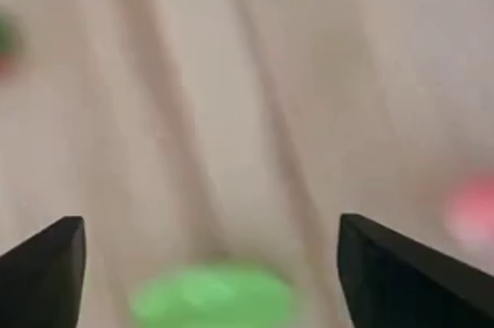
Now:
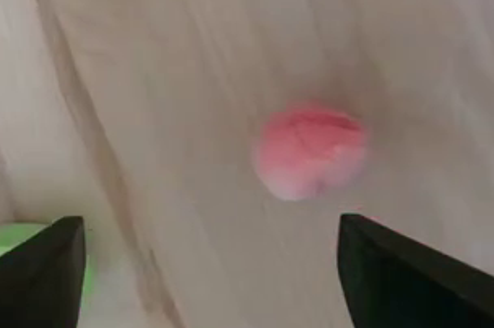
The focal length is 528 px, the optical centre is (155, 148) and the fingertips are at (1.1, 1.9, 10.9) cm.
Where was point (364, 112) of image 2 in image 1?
out of view
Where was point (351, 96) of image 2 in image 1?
out of view
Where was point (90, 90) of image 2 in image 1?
[299, 158]
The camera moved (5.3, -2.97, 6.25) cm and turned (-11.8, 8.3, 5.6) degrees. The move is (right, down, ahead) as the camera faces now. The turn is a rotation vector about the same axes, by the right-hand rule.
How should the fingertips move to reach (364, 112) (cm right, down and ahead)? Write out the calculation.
In image 1: out of view, so can't triangulate
Depth: about 15.9 cm
Right of the camera = (x - centre x) * depth / focal length = (364 - 155) * 15.9 / 528 = 6.3 cm
Down from the camera = (y - centre y) * depth / focal length = (112 - 148) * 15.9 / 528 = -1.1 cm
Offset = (right, down, depth) - fingertips = (6.3, -1.1, 15.9) - (1.1, 1.9, 10.9) = (5.2, -3.0, 5.0) cm
Between the fingers? no
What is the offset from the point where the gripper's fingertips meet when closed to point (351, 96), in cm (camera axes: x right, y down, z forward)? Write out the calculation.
In image 1: out of view, so can't triangulate
Depth: about 15.9 cm
Right of the camera = (x - centre x) * depth / focal length = (351 - 155) * 15.9 / 528 = 5.9 cm
Down from the camera = (y - centre y) * depth / focal length = (96 - 148) * 15.9 / 528 = -1.6 cm
Offset = (right, down, depth) - fingertips = (5.9, -1.6, 15.9) - (1.1, 1.9, 10.9) = (4.8, -3.5, 5.0) cm
Between the fingers? no
